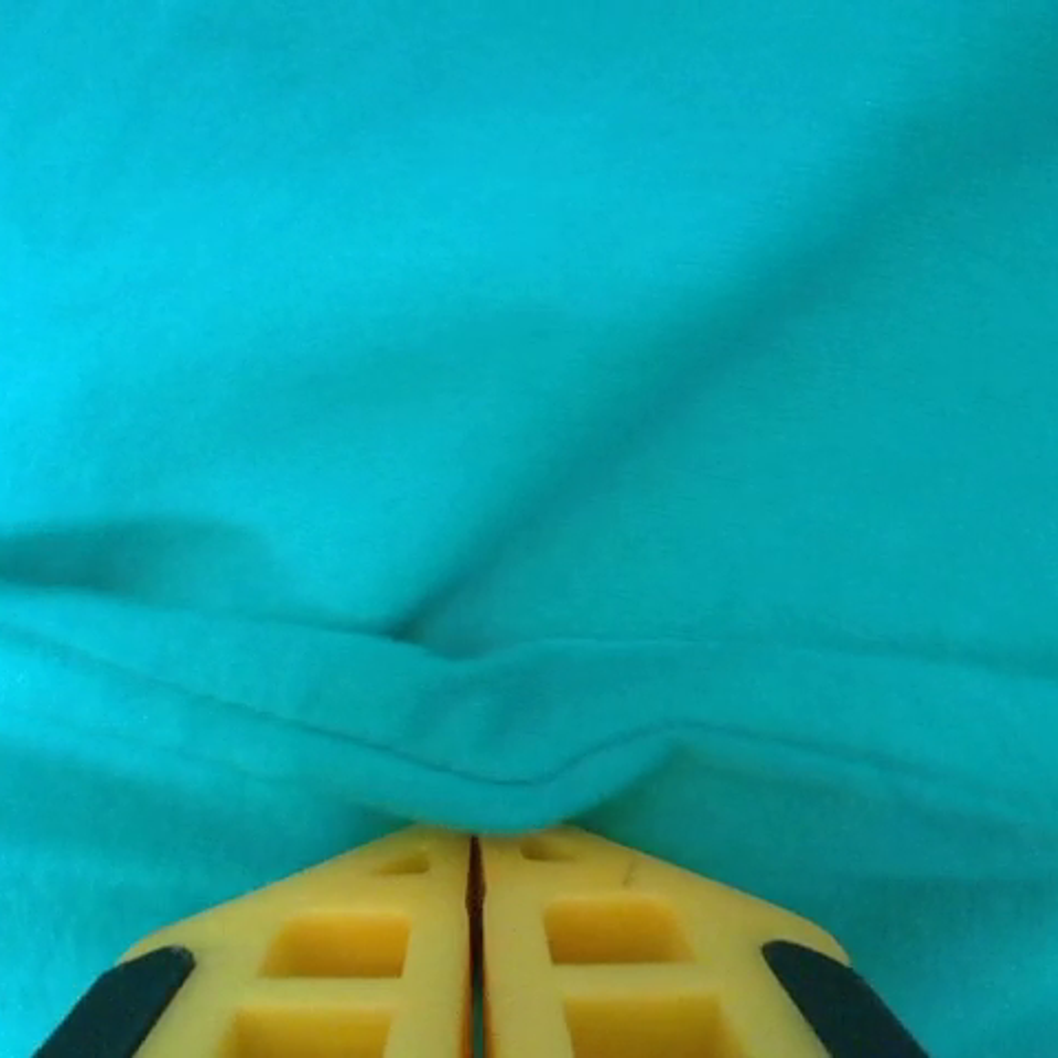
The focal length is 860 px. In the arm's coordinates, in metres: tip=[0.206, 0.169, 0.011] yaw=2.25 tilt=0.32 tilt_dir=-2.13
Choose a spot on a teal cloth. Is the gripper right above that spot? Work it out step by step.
Teal cloth: at (325, 424)
Where the gripper would land: (477, 855)
Error right in the image ≈ -0.015 m
Error up in the image ≈ 0.047 m
Image right, in the arm's axes = (cos(yaw), sin(yaw)) = (cos(2.25), sin(2.25)) = (-0.628, 0.778)
Image up, in the arm's axes = (-sin(yaw), cos(yaw)) = (-0.778, -0.628)
Move = error right × image right + error up × image up = -0.015 × (-0.628, 0.778) + 0.047 × (-0.778, -0.628) = (-0.027, -0.041) m
Target = tip + move = (0.206, 0.169) + (-0.027, -0.041) = (0.179, 0.128) m
Length of the move = √((-0.027)² + (-0.041)²) = 0.049 m
Lined up (within 0.02 m)? 0.049 ≥ 0.02, so no
